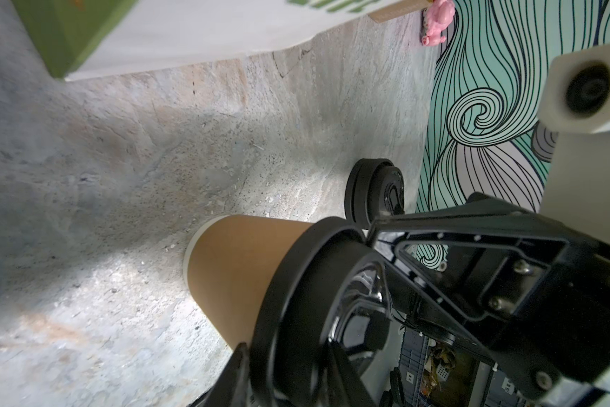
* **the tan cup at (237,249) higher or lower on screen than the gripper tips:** Higher
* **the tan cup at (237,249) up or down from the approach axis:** Up
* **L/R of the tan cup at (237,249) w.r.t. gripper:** Left
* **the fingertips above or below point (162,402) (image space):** Above
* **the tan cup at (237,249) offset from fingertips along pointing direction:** 3.9 cm
